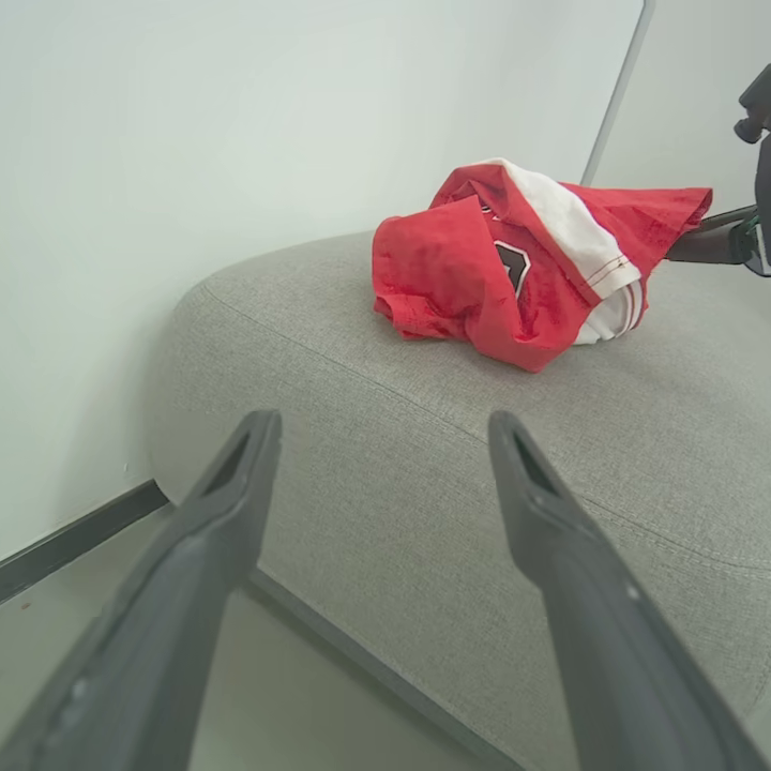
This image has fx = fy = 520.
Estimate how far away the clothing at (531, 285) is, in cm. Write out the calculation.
Actual size ≈ 13.6 cm
Opposite edges: (520, 366), (548, 177)
Size in the image = √((548 - 520)² + (366 - 177)²) = 191 px
Depth = focal length × actual size / size in the image = 520 × 13.6 / 191 = 37.0 cm
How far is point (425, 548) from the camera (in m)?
0.36
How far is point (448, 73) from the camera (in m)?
0.73
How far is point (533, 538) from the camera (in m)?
0.10
